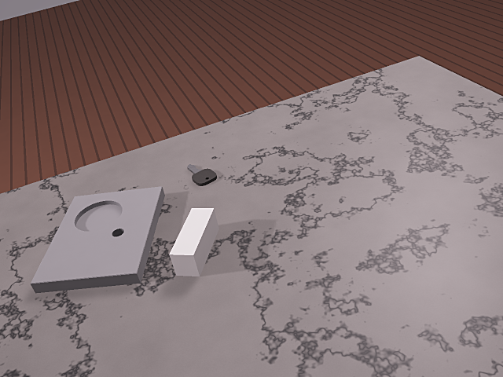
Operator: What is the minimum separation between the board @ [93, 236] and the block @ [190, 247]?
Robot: 0.029 m
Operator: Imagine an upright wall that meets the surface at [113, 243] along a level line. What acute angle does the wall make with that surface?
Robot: 90 degrees
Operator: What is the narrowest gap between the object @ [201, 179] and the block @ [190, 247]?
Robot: 0.067 m
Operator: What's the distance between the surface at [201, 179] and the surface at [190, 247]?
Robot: 0.128 m
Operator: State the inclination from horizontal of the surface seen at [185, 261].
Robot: 90 degrees
